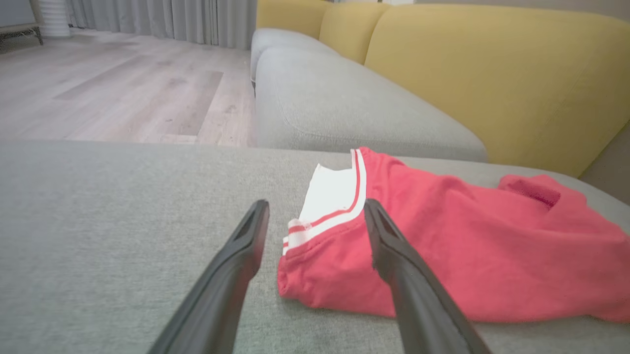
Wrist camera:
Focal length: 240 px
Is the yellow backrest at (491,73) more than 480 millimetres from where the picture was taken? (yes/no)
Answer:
Yes.
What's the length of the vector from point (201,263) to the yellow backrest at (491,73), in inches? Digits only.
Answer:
33.5
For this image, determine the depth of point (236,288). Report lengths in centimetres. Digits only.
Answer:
7.0
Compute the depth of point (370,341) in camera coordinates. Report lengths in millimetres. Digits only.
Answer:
132
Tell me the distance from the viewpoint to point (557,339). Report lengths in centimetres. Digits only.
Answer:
15.0
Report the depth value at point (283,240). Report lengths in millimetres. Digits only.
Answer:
176
